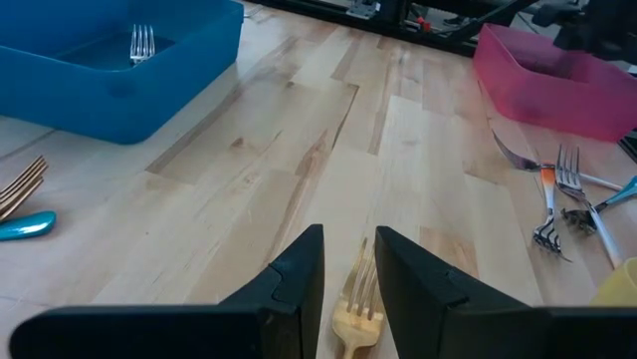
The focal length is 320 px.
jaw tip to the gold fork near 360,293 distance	0.106 meters
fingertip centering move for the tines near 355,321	0.009 meters to the right / 0.079 meters down
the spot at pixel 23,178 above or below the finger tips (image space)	above
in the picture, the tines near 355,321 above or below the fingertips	below
